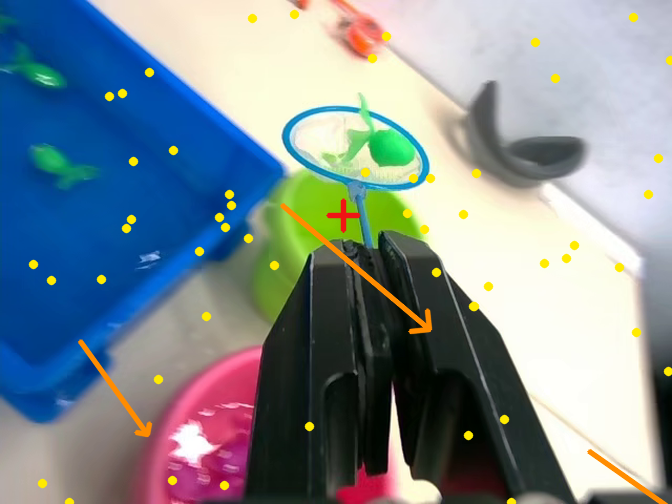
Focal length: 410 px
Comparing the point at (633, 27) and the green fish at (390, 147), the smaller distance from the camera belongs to the green fish at (390, 147).
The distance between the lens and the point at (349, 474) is 0.06 m.
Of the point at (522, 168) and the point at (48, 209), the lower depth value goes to the point at (48, 209).
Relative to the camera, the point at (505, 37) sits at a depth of 0.56 m.
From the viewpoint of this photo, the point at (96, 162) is 0.28 m away.
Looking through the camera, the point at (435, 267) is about 0.07 m away.
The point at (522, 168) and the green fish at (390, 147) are 0.40 m apart.
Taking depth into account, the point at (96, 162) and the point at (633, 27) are 0.62 m apart.
